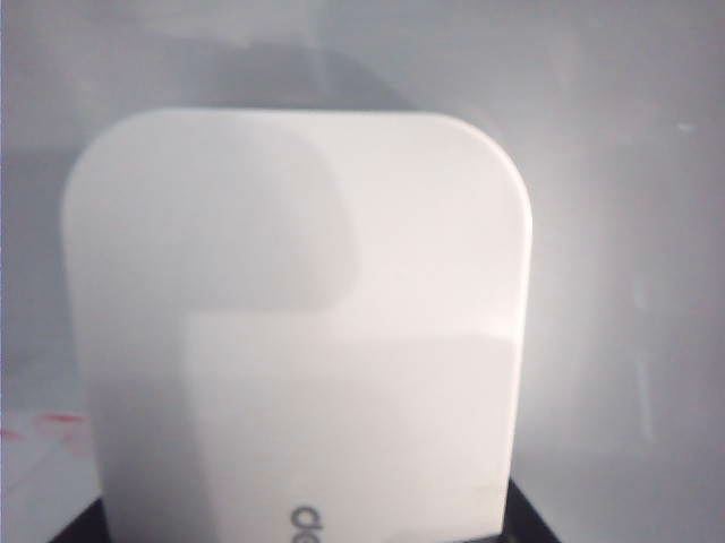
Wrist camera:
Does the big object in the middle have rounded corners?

Yes, it does.

Find the depth of point (317, 386).

72 mm

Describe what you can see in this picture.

A large, smooth white object with rounded corners fills the middle of the view, with part of some grey lettering at the bottom edge. Behind it is a blurry grey surface with soft reflections, and there are some red marks on a paler area at the lower left. Dark shapes show at the bottom on both sides of the white object.

Find the depth of the point near (300, 317).

70 mm

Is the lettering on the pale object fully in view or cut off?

Cut off at the bottom

